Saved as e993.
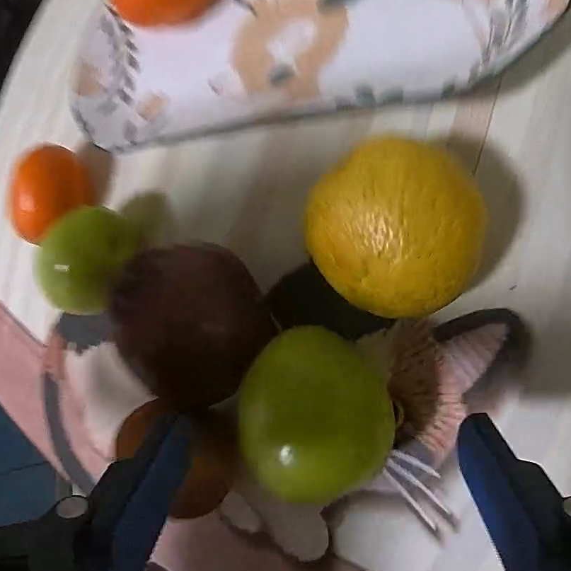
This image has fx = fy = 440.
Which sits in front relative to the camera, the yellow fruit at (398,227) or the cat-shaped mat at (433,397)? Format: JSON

{"answer": "yellow fruit"}

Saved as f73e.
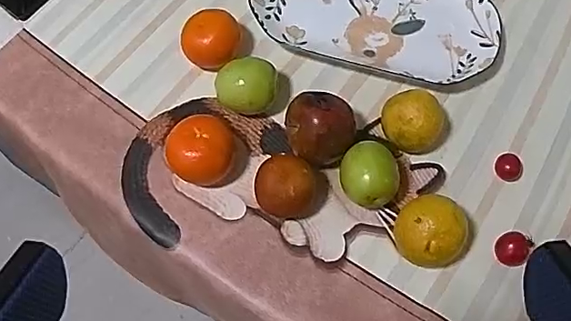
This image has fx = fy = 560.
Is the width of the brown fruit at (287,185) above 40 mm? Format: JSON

{"answer": true}

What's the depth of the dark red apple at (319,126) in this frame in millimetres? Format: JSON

{"answer_mm": 487}

